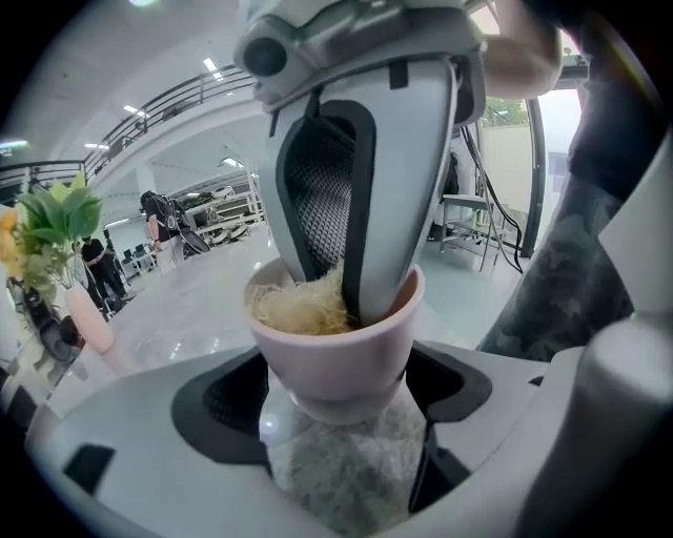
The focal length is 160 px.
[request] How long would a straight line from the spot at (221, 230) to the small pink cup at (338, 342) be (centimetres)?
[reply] 343.4 centimetres
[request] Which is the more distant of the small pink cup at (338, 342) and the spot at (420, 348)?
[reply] The spot at (420, 348)
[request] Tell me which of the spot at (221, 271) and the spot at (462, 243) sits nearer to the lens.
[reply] The spot at (221, 271)
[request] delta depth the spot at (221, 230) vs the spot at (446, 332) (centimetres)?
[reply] 244.6 centimetres
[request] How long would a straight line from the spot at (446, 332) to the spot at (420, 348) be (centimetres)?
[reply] 9.7 centimetres
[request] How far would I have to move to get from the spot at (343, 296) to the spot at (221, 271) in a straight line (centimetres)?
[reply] 40.8 centimetres
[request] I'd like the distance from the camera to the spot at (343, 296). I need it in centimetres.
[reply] 7.5 centimetres
